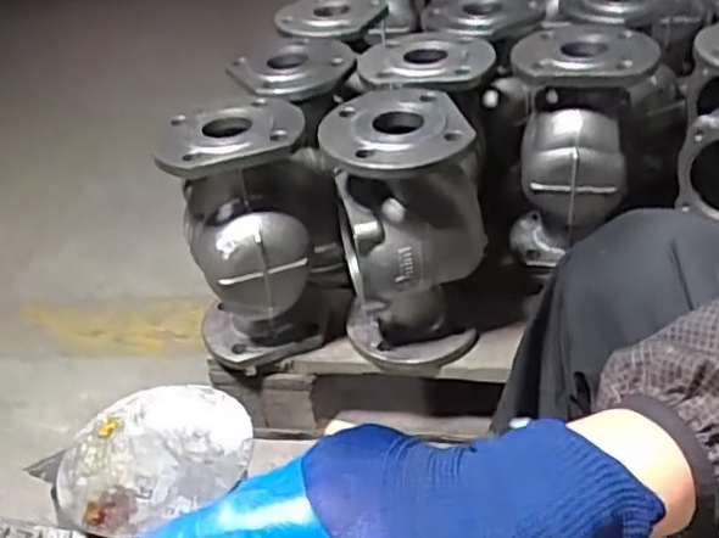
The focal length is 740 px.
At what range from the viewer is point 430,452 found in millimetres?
283

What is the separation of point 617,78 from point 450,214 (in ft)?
0.755

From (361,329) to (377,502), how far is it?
641mm

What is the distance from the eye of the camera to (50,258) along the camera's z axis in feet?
4.530

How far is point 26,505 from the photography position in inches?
36.74

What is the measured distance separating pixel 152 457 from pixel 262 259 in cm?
23.1

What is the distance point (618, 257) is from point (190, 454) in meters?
0.400

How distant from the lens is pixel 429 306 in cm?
86.4

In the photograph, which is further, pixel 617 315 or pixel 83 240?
pixel 83 240

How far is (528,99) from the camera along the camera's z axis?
96.4 cm

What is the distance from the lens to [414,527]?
0.248 m

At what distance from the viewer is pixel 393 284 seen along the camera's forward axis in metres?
0.795

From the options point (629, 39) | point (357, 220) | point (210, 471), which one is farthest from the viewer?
point (629, 39)

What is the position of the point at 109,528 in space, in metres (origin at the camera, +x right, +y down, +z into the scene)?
(-0.200, 0.208, 0.594)

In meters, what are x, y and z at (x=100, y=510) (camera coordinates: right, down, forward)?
(-0.213, 0.199, 0.611)

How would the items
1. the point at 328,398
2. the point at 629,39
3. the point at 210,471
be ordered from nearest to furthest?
1. the point at 210,471
2. the point at 629,39
3. the point at 328,398

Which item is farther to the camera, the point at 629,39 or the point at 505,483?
the point at 629,39

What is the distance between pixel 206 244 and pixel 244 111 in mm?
145

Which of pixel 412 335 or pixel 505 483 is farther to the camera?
pixel 412 335

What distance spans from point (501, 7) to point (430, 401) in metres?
0.500

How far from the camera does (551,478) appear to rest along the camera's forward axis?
26.5 centimetres

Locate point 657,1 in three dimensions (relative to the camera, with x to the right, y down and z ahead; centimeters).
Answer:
(36.4, -32.7, 90.7)

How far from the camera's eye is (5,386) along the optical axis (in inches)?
42.65
